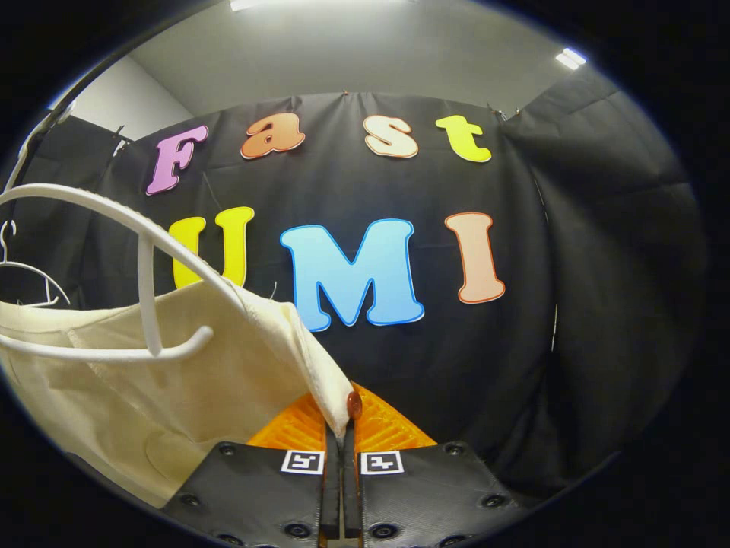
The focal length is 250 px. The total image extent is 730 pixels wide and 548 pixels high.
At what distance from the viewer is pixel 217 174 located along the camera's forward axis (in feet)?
2.04

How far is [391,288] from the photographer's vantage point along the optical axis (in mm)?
646

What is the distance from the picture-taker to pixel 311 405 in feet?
0.34

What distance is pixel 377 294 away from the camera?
0.64m

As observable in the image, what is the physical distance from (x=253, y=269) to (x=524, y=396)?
1.10 meters

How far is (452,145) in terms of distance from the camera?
2.573ft

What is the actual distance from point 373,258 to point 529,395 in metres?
0.89

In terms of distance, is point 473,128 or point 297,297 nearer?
point 297,297

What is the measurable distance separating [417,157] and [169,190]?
2.829ft

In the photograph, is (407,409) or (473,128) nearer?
(407,409)

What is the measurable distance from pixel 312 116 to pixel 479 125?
0.74 meters

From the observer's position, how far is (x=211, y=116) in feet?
2.13

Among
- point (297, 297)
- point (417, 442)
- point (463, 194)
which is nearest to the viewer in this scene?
point (417, 442)

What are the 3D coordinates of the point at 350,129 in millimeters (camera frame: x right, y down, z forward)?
(-36, -576, 712)

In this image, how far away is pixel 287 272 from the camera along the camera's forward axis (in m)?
0.62

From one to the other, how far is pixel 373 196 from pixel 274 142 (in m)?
0.40

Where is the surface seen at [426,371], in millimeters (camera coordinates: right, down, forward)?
(187, 322, 653)

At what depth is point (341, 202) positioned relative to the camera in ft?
2.16

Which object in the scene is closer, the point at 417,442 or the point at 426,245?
the point at 417,442

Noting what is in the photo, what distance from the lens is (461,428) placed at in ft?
2.21

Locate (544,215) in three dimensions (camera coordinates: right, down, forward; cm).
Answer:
(71.3, -26.5, 74.3)

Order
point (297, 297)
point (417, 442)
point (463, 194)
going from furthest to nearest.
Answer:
point (463, 194) > point (297, 297) > point (417, 442)

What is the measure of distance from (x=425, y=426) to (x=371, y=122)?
1.22 meters
